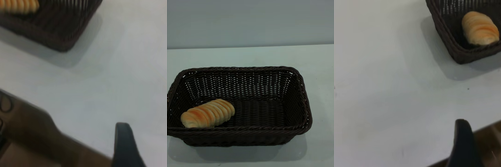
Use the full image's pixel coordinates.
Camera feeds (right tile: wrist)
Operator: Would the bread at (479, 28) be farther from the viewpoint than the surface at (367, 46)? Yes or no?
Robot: no
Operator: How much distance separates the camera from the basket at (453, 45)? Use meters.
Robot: 0.410m
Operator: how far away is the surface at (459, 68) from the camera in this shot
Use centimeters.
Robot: 50.0cm
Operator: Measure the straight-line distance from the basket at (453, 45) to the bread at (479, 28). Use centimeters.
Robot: 9.5cm
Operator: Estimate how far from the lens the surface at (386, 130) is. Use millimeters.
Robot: 441mm
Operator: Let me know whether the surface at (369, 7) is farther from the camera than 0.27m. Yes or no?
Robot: yes
